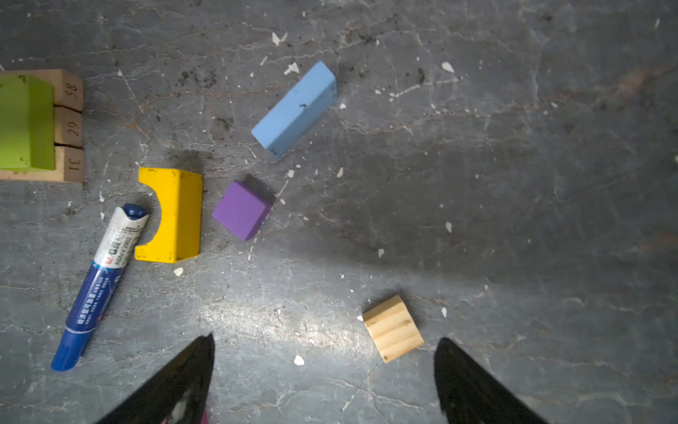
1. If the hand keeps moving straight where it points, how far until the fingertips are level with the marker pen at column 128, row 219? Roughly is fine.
3 inches
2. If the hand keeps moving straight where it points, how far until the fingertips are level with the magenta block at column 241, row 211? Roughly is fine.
3 inches
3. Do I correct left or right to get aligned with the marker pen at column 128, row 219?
Left
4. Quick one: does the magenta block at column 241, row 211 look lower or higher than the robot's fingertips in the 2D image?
Higher
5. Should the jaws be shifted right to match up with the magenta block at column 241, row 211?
No
